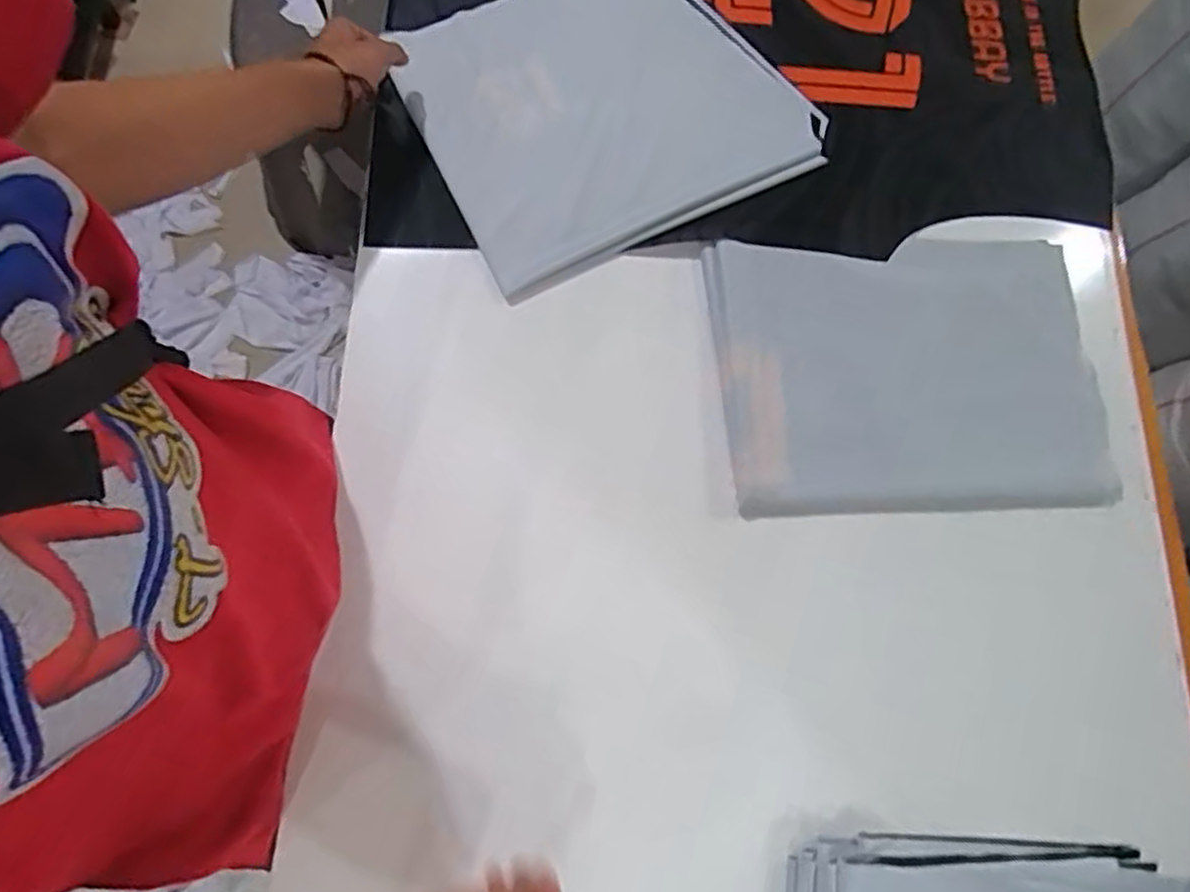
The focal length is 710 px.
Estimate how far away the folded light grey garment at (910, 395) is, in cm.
68.5
